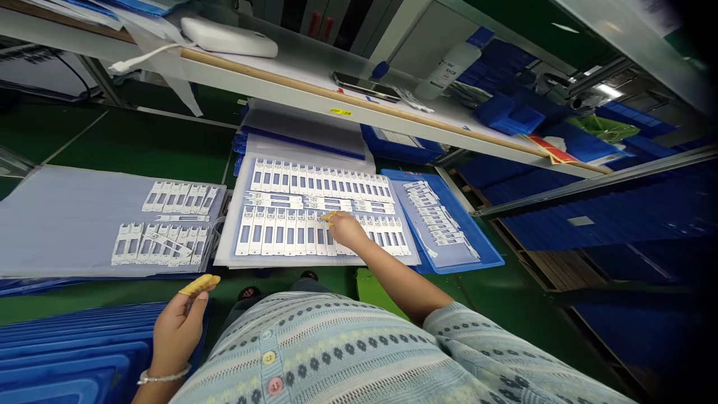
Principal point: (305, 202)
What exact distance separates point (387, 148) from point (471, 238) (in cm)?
79.2

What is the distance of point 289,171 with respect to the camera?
517 millimetres

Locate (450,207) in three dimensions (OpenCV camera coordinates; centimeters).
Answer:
(71.1, 3.4, 86.1)

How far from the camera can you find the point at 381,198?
57.0cm

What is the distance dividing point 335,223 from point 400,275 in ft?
0.558

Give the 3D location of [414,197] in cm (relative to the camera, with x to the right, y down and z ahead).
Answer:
(51.4, -3.2, 83.2)

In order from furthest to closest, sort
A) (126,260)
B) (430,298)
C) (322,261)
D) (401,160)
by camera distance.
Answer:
(401,160)
(126,260)
(322,261)
(430,298)

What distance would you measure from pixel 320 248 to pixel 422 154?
1.285 m

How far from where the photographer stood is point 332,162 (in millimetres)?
639

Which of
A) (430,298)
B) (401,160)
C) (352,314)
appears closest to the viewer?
(352,314)

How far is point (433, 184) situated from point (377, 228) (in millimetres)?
659

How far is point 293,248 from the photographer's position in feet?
1.313

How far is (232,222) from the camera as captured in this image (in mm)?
397

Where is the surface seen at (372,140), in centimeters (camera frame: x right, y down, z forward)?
(40.5, -50.2, 107.2)

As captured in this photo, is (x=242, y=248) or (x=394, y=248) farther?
(x=394, y=248)

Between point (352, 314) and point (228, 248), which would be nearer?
point (352, 314)

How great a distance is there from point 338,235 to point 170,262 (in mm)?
479

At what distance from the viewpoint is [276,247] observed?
0.390m

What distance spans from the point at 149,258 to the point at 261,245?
0.355 metres

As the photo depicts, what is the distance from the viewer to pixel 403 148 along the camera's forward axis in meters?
1.183

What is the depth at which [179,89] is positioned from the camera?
32.4cm

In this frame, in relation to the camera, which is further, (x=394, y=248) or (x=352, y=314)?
(x=394, y=248)

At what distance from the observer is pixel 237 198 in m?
0.430
